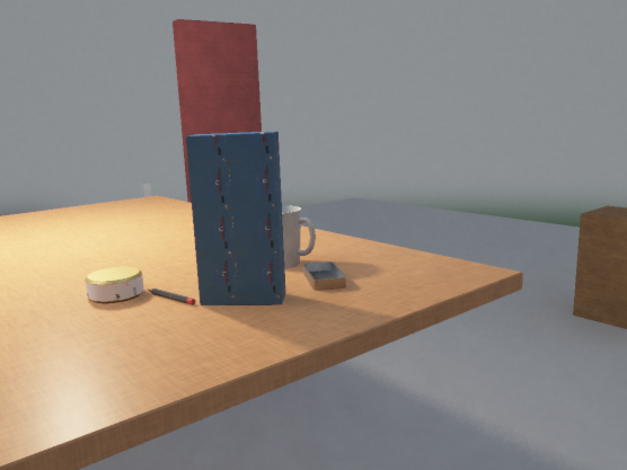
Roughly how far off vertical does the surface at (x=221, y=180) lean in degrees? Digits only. 0
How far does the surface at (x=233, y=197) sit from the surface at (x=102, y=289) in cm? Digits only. 24.6
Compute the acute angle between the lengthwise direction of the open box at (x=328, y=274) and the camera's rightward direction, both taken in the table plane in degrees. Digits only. 79
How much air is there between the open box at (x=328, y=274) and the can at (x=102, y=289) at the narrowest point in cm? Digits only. 25.7
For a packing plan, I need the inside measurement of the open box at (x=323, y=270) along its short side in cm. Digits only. 4.7
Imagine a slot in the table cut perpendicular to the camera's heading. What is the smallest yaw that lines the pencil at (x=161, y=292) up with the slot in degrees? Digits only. 37
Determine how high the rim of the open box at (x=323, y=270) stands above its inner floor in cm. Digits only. 1.4
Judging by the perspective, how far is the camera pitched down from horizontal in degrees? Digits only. 13
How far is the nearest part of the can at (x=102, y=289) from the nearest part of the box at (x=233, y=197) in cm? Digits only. 10.4
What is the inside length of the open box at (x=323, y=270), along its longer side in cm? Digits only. 9.3
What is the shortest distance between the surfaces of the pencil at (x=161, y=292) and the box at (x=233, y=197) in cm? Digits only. 0.8
